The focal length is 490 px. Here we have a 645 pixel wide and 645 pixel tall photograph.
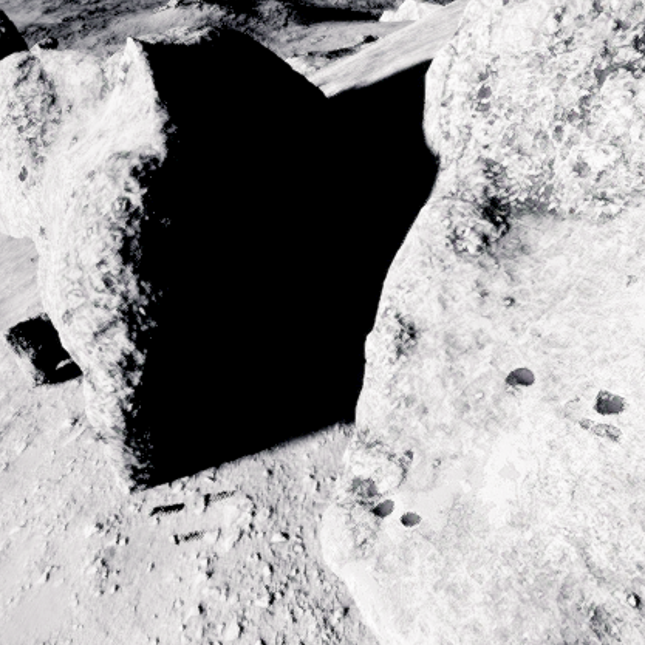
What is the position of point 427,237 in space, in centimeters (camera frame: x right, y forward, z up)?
(49, 221, 39)

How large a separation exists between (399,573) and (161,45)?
2912mm

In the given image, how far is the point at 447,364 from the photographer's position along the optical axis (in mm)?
1880

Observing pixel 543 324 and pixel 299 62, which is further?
pixel 299 62

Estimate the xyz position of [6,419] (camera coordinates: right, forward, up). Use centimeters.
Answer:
(-262, 464, -82)

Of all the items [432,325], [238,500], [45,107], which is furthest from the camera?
[45,107]

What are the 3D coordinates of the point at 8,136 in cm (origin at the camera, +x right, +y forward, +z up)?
(-200, 351, 122)

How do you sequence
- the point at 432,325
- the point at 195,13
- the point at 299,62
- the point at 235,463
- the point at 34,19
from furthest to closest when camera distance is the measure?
the point at 34,19 → the point at 195,13 → the point at 299,62 → the point at 235,463 → the point at 432,325

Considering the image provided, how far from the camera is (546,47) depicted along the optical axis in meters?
2.02

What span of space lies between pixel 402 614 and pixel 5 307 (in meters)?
8.06

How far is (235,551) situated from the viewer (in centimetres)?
240

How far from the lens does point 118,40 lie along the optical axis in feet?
149

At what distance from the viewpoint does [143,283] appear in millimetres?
2285

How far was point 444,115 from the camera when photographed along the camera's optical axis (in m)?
2.57

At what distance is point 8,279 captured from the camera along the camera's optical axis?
919cm

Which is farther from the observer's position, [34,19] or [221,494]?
[34,19]

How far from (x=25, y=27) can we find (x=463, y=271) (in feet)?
205

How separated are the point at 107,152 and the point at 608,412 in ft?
8.41

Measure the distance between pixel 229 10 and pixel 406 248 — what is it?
56.9 m

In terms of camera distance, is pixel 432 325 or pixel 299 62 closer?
pixel 432 325

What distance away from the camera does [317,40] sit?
36.0 meters

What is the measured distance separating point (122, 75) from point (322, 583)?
2.81 metres

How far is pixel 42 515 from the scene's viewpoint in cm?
326
